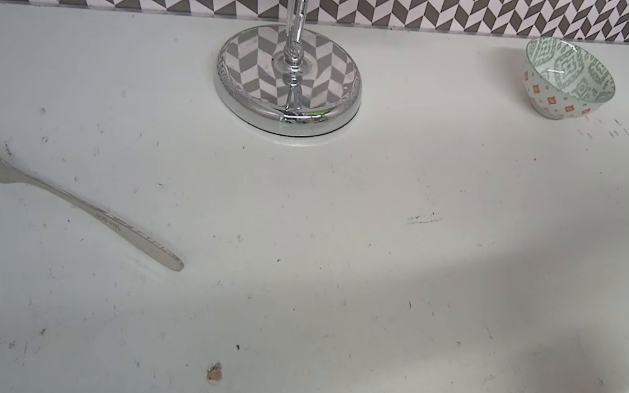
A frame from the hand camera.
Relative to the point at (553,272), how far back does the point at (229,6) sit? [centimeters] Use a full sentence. From the camera, the point at (229,6) is more distant than the point at (553,272) by 14.2 centimeters.
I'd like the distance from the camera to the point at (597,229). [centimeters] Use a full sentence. Along the camera's viewing axis, the point at (597,229) is 37.4 centimeters out.
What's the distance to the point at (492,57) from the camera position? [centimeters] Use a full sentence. The scene depth at the point at (492,57) is 52.6 centimeters.
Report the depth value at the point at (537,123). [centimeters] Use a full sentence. The distance from the camera to the point at (537,123) is 45.8 centimeters.
